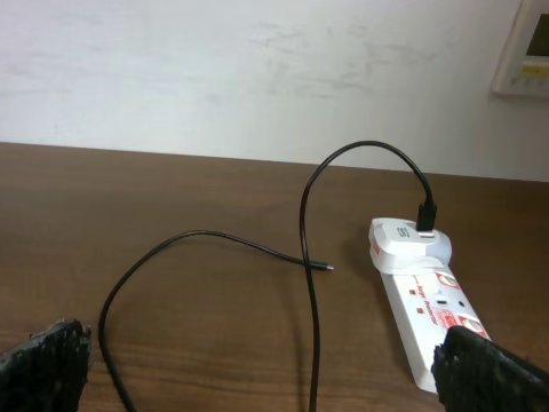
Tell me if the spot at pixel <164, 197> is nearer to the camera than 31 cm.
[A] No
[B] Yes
A
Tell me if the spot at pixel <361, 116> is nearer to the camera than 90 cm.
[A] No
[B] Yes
B
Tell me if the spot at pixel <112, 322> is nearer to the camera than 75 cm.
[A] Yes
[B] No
A
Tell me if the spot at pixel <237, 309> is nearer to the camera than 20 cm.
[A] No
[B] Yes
A
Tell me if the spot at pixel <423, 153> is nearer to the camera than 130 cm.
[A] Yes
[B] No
A
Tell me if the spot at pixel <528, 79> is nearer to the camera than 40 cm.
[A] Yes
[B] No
B
